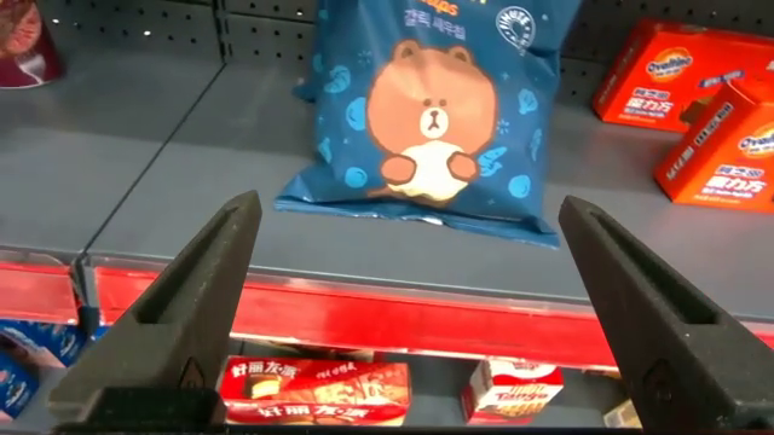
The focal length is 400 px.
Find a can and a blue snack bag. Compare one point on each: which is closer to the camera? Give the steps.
Can: pixel (30, 65), depth ≈ 36.1 cm
Blue snack bag: pixel (433, 82), depth ≈ 24.9 cm
Depths: 24.9 < 36.1
Closer to the camera: blue snack bag
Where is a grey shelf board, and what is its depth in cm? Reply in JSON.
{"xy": [240, 149], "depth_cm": 34.2}
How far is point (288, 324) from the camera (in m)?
0.26
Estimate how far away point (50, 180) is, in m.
0.29
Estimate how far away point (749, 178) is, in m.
0.34
